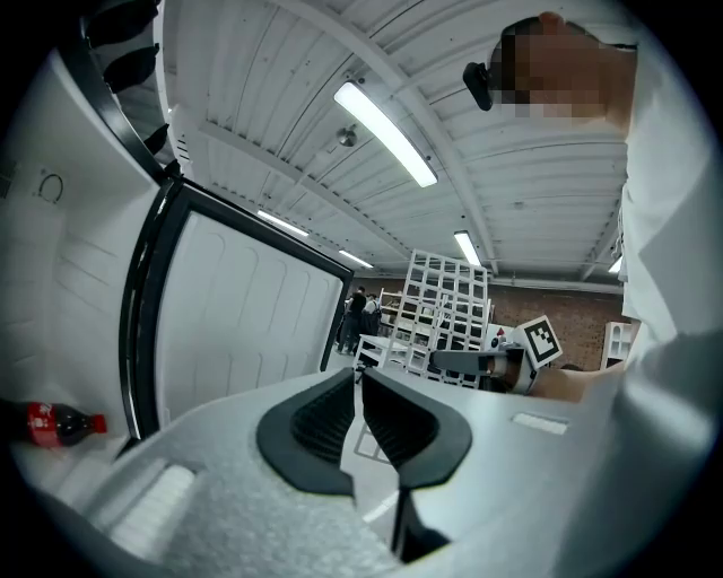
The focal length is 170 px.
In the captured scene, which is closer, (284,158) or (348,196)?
(284,158)

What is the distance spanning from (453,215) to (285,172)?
264.3 centimetres

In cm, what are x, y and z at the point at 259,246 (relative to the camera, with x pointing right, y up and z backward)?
(-17.0, 6.9, -26.1)

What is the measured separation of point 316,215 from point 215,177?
2223 mm

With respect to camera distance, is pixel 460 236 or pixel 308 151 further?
pixel 460 236

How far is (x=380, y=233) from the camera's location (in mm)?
3478

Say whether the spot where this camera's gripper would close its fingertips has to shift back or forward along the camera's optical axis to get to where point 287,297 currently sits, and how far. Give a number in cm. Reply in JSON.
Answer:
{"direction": "forward", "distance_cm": 20.8}

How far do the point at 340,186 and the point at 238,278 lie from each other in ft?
8.981

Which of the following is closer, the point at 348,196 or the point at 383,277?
the point at 348,196

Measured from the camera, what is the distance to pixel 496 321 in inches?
125.93

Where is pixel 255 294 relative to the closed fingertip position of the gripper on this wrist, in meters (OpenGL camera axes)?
(-0.186, 0.041, -0.157)

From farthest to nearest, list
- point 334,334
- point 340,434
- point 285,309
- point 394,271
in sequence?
point 394,271
point 334,334
point 285,309
point 340,434

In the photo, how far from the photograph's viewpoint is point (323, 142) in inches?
65.80

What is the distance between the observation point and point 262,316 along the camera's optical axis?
279 millimetres

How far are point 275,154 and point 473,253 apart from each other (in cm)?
351.8

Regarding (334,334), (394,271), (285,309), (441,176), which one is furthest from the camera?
(394,271)

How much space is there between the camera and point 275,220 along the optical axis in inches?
138.45

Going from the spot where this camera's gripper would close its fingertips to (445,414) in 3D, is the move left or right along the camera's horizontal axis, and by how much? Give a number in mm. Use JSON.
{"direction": "right", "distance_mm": 25}

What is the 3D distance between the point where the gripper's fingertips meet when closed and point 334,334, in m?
0.328

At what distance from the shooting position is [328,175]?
7.433 ft

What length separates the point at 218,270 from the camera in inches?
8.37

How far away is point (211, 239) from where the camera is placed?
0.198m

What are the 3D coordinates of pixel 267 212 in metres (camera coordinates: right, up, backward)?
(-2.065, 1.663, -3.366)

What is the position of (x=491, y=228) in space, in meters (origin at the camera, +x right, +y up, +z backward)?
(2.184, 0.967, -2.322)

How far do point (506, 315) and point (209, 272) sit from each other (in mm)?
4577

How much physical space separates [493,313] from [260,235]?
14.607 ft

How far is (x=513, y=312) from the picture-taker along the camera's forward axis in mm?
3004
